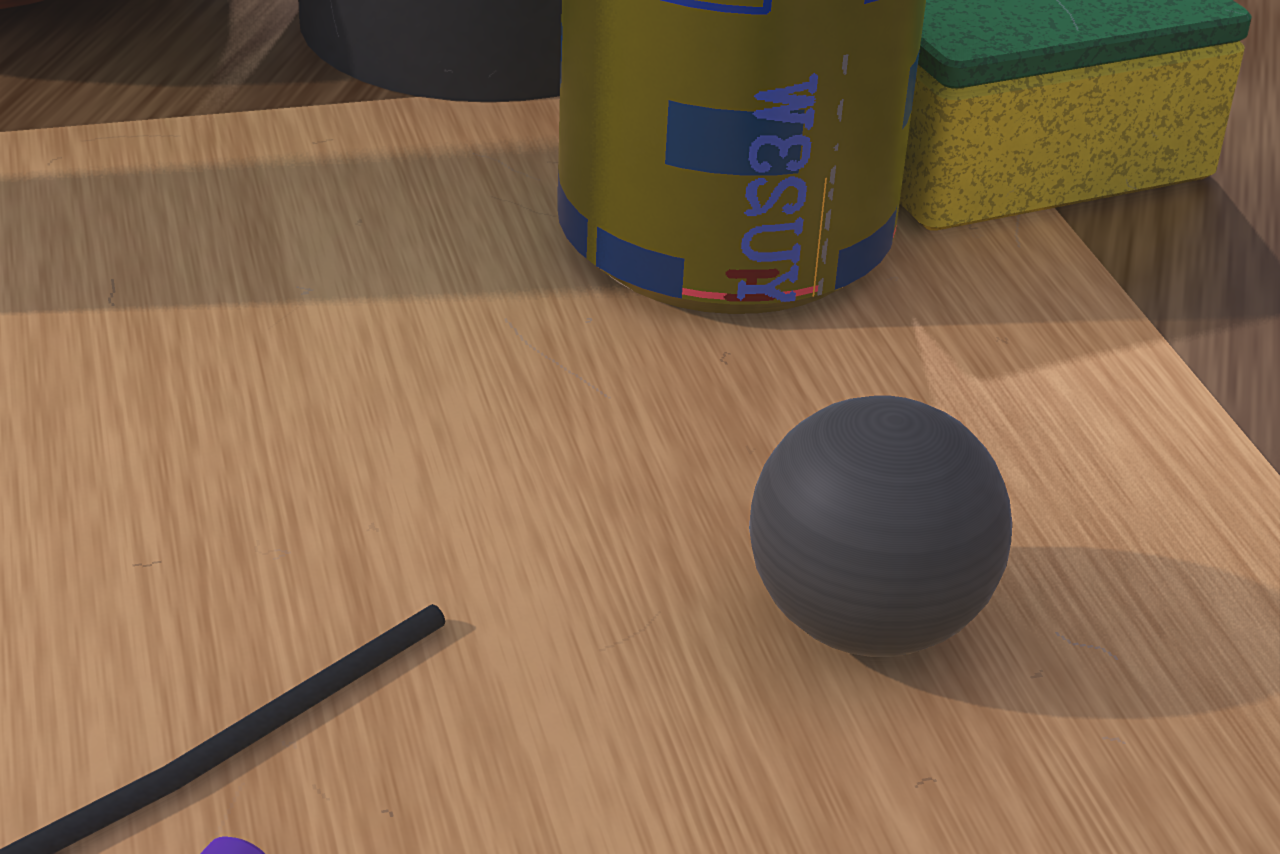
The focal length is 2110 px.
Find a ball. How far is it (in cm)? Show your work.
Position in the image: (880, 526)
Edge pixels: (749, 526), (1011, 526)
Size in pixels = 1011 - 749 = 262 px
Actual size: about 3.9 cm
Distance = focal length * actual size / size in pixels = 2110 * 3.9 / 262 = 31.4 cm
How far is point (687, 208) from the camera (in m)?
0.39
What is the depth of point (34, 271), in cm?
40.8
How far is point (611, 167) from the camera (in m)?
0.39
